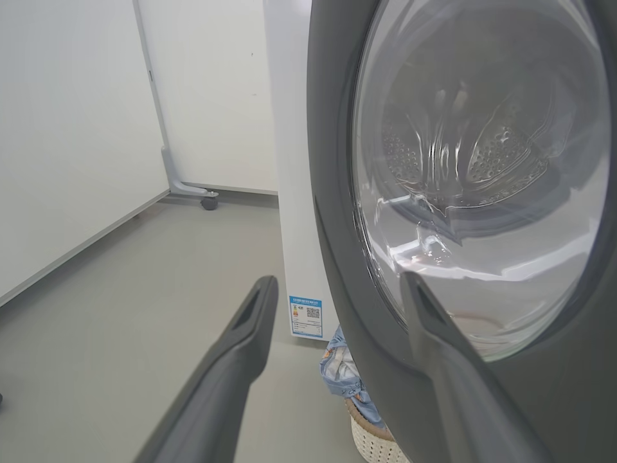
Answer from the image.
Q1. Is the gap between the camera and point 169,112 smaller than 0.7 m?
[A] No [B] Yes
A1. [A]

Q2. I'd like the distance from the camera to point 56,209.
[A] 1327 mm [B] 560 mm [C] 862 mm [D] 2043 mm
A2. [C]

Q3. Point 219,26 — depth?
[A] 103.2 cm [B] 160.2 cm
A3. [A]

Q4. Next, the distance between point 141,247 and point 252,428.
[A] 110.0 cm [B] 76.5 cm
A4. [B]

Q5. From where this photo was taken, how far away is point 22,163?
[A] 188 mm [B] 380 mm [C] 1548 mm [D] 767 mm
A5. [D]

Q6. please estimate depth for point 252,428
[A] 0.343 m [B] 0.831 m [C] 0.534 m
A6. [C]

